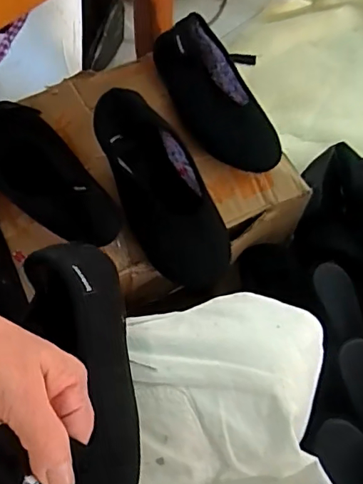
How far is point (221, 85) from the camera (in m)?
0.617
